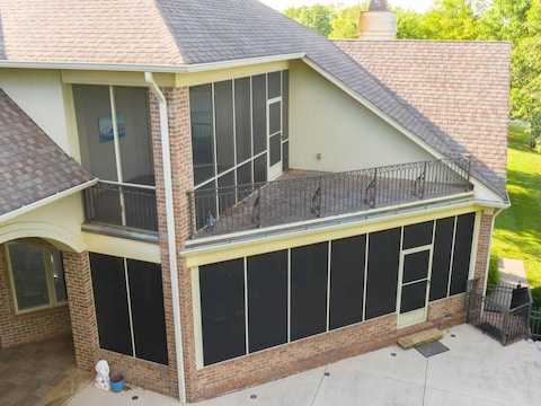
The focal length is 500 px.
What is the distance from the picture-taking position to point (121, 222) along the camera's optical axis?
9.75m

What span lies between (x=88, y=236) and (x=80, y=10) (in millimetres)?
4354

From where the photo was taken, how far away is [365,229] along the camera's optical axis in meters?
10.9

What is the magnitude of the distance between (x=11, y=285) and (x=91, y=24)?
19.8ft

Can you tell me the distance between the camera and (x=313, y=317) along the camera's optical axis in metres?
11.1

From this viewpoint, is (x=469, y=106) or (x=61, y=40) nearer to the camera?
(x=61, y=40)

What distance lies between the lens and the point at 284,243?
10098 millimetres

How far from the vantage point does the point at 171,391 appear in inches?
402

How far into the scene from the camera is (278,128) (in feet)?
44.5

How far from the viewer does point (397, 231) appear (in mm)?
11333

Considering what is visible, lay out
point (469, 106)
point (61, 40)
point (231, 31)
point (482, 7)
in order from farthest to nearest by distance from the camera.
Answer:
1. point (482, 7)
2. point (469, 106)
3. point (231, 31)
4. point (61, 40)

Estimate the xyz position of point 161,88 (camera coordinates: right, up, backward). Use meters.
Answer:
(-1.79, 1.88, -8.36)

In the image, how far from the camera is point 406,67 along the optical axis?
15.3 metres

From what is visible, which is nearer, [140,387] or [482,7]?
[140,387]

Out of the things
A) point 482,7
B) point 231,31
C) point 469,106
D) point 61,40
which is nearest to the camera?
point 61,40

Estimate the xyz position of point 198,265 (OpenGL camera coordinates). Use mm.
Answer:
(-1334, -1170, -9476)

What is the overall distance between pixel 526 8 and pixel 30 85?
44.1 meters

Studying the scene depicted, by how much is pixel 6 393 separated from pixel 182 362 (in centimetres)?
369

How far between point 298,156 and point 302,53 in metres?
3.28

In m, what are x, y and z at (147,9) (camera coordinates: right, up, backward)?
(-2.28, 3.58, -9.41)

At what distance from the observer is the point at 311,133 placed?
1398 centimetres

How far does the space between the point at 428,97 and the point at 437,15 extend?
32167mm
